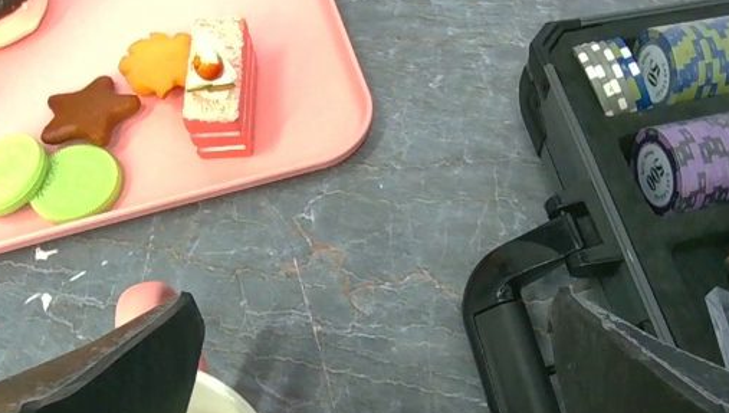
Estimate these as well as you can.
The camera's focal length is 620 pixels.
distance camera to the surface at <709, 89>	26.9cm
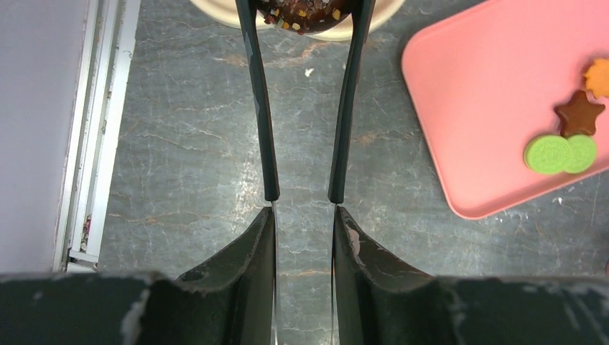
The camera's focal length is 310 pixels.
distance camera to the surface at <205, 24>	31.9cm
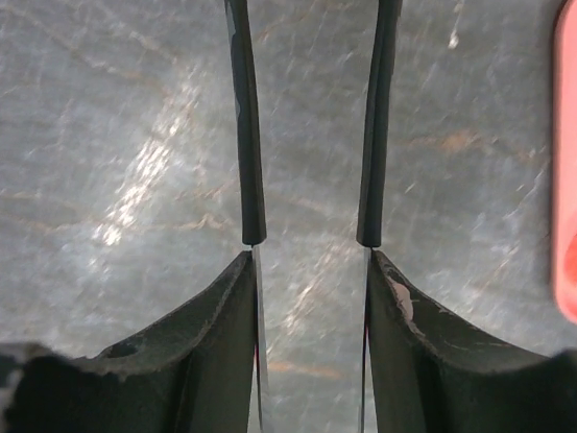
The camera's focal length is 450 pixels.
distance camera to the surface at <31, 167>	24.6cm
